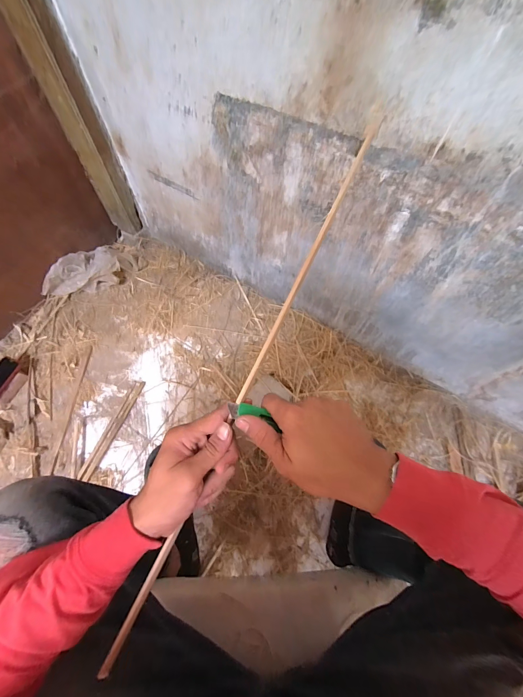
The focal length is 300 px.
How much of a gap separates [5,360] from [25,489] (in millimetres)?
718

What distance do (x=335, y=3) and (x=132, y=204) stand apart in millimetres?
829

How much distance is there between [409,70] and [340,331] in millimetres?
654

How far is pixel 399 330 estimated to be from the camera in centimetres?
83.7

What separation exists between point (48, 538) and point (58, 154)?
0.98 meters

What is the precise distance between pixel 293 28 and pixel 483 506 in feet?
2.16

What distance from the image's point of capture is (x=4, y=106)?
71.3 centimetres

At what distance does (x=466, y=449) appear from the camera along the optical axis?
84.7 cm

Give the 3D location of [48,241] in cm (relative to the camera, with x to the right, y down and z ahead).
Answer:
(-66.7, -33.6, 93.3)

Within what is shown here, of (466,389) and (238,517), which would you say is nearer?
(238,517)

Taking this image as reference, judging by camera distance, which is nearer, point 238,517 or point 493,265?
point 493,265

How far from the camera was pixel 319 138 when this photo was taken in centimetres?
54.8

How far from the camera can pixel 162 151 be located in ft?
2.54

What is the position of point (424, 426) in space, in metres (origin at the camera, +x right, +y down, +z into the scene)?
(0.479, 0.231, 0.875)

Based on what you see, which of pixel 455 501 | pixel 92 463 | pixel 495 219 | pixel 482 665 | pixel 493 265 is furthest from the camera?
pixel 92 463

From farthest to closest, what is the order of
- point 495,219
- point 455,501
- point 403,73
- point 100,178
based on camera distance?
point 100,178 > point 495,219 > point 403,73 > point 455,501

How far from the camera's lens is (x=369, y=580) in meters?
0.55

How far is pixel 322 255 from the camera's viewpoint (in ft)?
2.52

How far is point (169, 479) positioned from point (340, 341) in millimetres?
782

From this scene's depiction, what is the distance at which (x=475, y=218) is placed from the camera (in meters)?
0.51

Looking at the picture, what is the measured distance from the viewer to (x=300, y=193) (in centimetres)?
65.8

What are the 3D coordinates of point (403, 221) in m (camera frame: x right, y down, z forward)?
(0.277, -0.249, 0.585)
